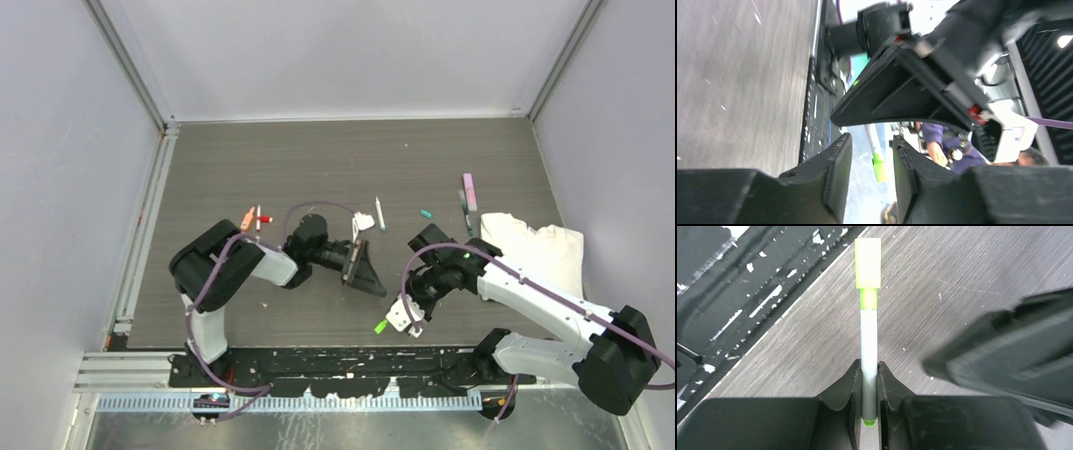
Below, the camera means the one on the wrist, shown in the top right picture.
Is the separation between the capped pen at column 878, row 163 and the tool tip below 0.03 m?
Answer:
no
